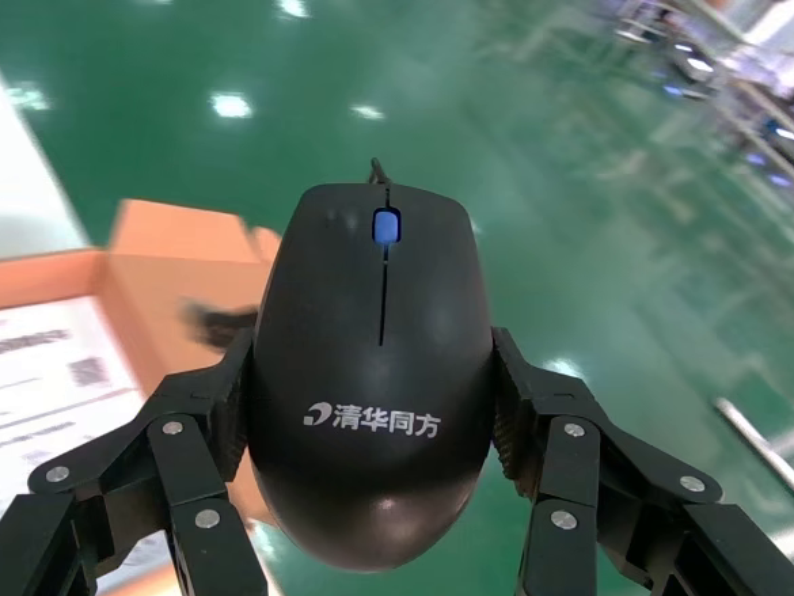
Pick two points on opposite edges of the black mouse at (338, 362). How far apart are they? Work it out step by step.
True size ≈ 5.6 cm
Edges: (253, 358), (494, 372)
Size in pixels = √((494 - 253)² + (372 - 358)²) = 241 px
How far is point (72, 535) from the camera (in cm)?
9.3
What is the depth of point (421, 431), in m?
0.123
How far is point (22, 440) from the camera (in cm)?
36.0
